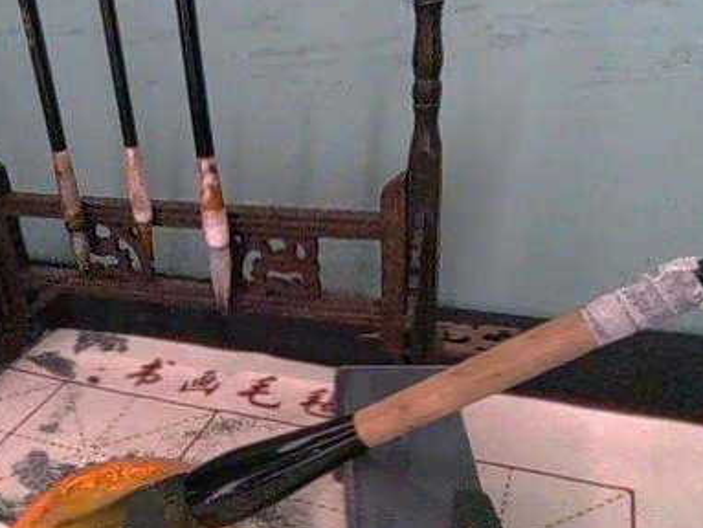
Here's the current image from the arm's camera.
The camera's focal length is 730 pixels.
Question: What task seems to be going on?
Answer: It looks like a calligraphy brush is being handled, perhaps to write or to be put away.

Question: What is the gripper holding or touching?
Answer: The gripper's hold isn't clear, but a dark grey flat piece at the bottom of the view appears to be right by the large brush.

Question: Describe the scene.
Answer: A large brush with a wooden handle section and dark bristles extends over a sheet of paper printed with grid lines and red Chinese characters. Behind it, more brushes hang from a carved dark wooden rack in front of a pale blue-green wall. A dark grey rectangular object and a round orange-yellow item are also on the paper.

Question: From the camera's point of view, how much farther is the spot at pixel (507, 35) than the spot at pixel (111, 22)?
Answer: 8.1 centimetres.

